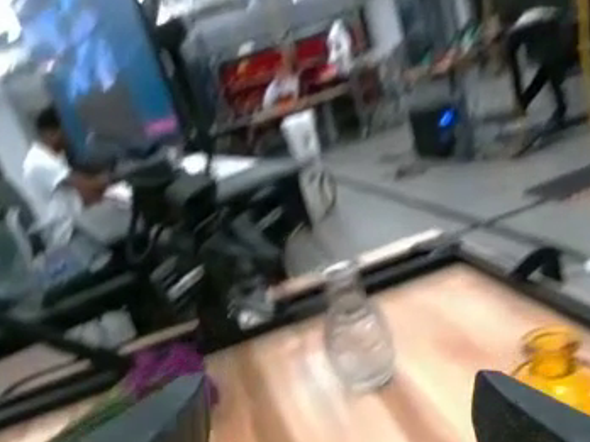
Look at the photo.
how far is the amber vase away from the gripper tips
In mm, please.
The distance separating the amber vase from the fingertips is 285 millimetres.
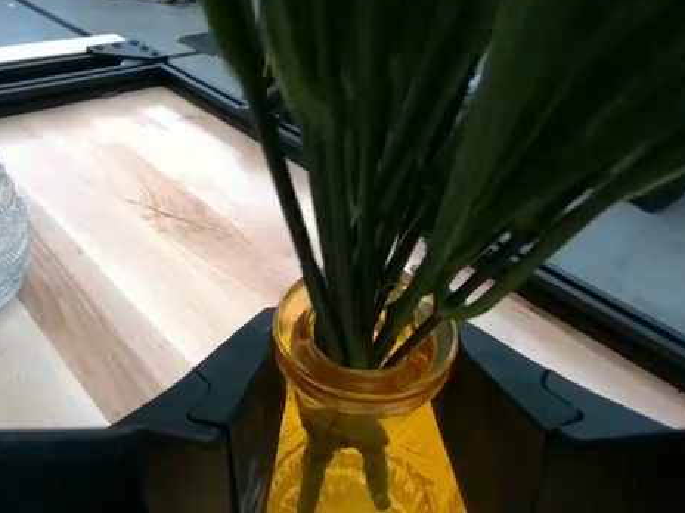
how far is the amber vase away from the gripper tips
In mm, please.
The distance separating the amber vase from the fingertips is 29 millimetres.
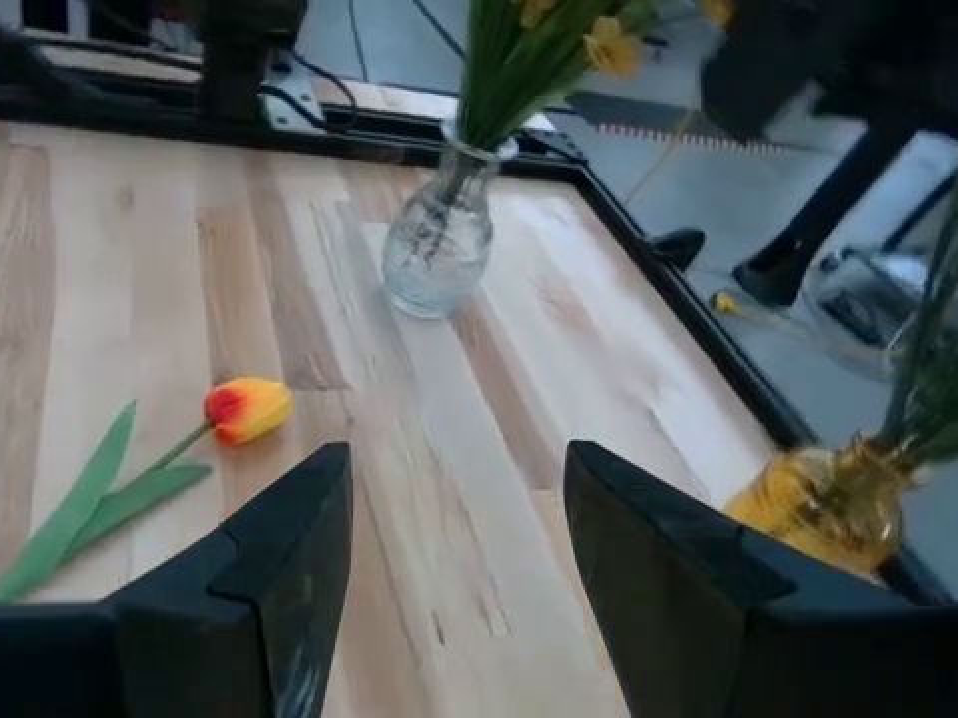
how far is the amber vase at (819, 501) away from the gripper tips
In mm, please.
The distance separating the amber vase at (819, 501) from the fingertips is 273 millimetres.
